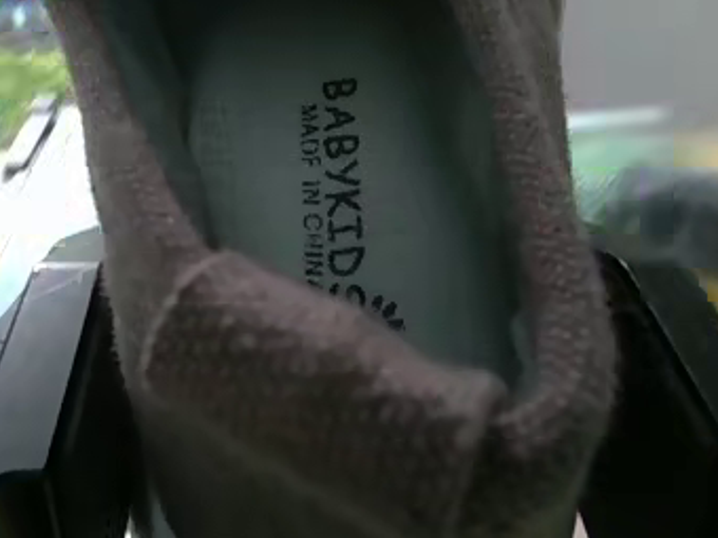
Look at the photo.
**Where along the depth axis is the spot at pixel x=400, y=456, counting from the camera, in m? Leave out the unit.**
0.058

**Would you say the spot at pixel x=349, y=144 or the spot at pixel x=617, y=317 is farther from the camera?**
spot at pixel x=349, y=144

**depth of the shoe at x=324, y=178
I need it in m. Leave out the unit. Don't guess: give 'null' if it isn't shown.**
0.101

